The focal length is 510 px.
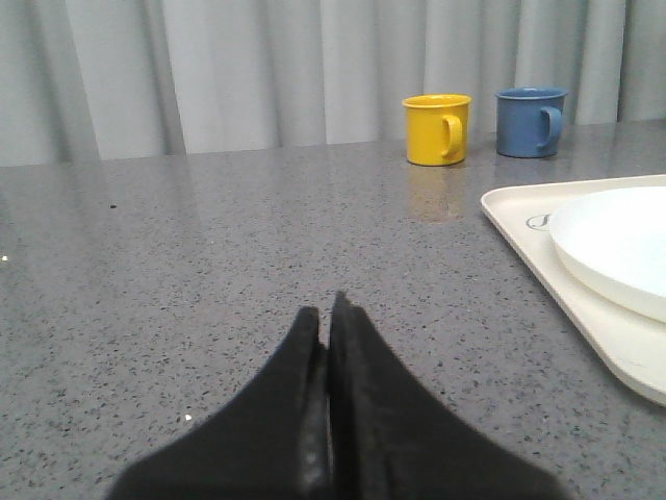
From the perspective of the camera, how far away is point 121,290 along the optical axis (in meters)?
0.348

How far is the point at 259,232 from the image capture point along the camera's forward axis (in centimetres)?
42.4

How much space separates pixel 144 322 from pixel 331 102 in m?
0.459

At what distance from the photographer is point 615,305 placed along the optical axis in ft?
0.922

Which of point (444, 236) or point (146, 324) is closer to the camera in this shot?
point (146, 324)

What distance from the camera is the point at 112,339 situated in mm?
292

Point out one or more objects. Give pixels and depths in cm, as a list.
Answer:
- tray (519,224): 39.5 cm

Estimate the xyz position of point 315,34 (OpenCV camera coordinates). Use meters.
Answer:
(-0.024, -0.250, 0.668)

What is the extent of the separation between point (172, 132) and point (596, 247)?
56.9cm

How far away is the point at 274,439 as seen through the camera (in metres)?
0.066

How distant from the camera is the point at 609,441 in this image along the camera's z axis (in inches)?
7.85

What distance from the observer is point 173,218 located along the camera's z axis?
47.7 cm

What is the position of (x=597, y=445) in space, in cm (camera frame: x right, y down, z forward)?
(10.1, 8.4, 19.8)

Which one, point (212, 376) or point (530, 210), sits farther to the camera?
point (530, 210)

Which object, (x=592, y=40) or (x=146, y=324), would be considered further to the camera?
(x=592, y=40)

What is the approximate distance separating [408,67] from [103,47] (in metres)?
0.397

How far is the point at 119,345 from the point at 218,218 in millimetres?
196

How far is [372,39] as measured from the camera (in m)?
0.666
